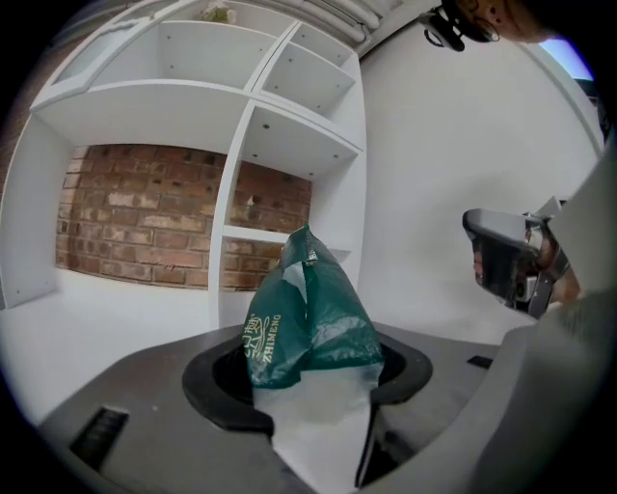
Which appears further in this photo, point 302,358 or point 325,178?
point 325,178

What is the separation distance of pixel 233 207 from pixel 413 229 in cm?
68.4

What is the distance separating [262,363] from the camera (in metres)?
0.062

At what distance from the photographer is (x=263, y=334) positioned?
0.073 metres

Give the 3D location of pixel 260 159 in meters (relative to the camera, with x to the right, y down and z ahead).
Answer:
(-0.148, -0.267, 0.395)

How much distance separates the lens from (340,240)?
1.198 ft

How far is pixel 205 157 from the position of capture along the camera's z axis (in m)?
0.413

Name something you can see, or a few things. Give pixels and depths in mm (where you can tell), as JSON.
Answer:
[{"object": "pack", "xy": [308, 319], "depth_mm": 80}, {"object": "red brick wall", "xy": [146, 223]}]

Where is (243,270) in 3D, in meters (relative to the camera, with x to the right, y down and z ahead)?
(-0.243, 0.089, 0.508)

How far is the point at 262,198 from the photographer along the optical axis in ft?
1.720

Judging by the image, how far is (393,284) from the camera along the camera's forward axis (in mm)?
552

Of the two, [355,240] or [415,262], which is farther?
[415,262]

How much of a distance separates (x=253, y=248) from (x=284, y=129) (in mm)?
399

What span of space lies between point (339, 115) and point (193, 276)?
761 millimetres

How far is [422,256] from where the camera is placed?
0.461 metres

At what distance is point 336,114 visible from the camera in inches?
16.33

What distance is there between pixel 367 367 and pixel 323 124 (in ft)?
1.298

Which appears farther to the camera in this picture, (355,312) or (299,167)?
(299,167)
